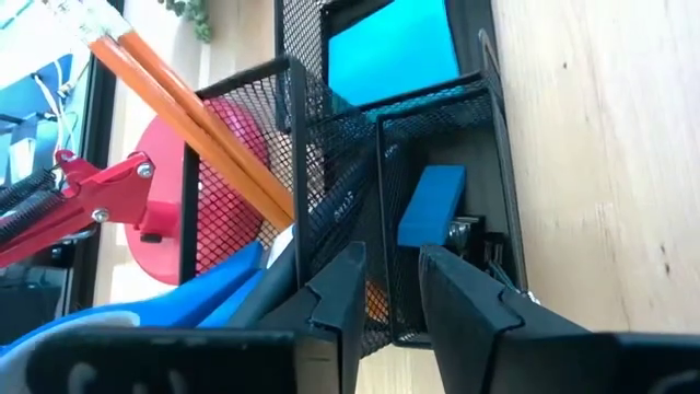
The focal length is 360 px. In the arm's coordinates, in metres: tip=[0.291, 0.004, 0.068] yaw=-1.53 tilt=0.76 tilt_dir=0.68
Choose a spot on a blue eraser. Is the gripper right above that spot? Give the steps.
Blue eraser: pixel (430, 205)
Where the gripper would land: (451, 270)
Offset right in the image ~ -0.002 m
Offset up in the image ~ 0.029 m
Image right, in the arm's axes = (cos(yaw), sin(yaw)) = (cos(-1.53), sin(-1.53)) = (0.041, -0.999)
Image up, in the arm's axes = (-sin(yaw), cos(yaw)) = (0.999, 0.041)
Move = offset right * image right + offset up * image up = -0.002 * (0.041, -0.999) + 0.029 * (0.999, 0.041) = (0.029, 0.003) m
New position = tip + move = (0.291, 0.004) + (0.029, 0.003) = (0.320, 0.007) m
Length of the move = sqrt(0.029**2 + 0.003**2) = 0.029 m
Lined up (within 0.02 m)? 0.029 >= 0.02, so no
